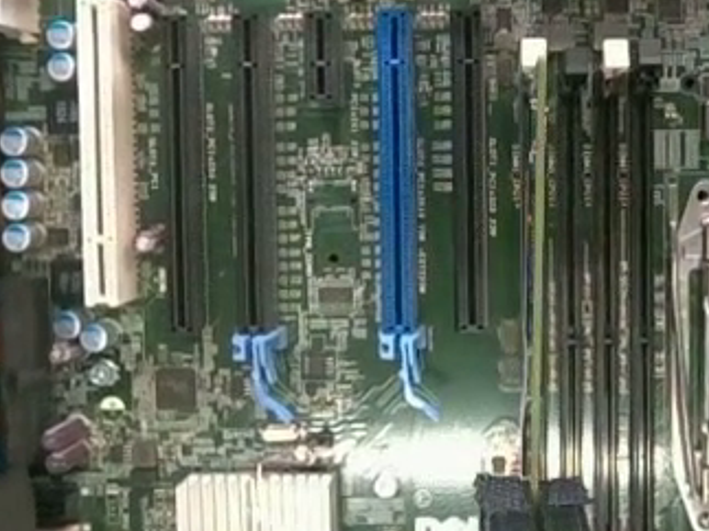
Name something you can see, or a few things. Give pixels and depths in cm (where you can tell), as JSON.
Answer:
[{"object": "motherboard", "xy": [317, 198], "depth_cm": 25.5}, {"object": "ram", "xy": [536, 284]}]

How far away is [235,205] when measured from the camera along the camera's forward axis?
25.7 centimetres

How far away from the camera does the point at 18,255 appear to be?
271mm

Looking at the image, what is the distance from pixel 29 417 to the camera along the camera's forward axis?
262 mm

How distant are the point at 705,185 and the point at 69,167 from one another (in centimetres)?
18.5

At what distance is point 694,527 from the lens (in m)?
0.247

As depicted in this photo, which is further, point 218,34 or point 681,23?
point 218,34

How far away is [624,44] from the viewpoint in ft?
0.712

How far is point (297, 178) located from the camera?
0.255 m

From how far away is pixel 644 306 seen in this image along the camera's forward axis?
0.791 feet

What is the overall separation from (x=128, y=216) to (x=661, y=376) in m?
0.160

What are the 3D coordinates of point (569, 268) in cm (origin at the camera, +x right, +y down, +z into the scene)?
(6.1, 0.1, 24.3)

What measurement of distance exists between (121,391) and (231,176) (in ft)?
0.236

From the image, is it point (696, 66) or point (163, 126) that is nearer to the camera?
point (696, 66)

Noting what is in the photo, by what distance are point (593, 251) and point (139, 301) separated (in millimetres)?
133

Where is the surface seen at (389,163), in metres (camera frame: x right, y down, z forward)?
(0.010, -0.028, 0.239)

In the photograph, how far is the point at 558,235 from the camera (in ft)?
0.794
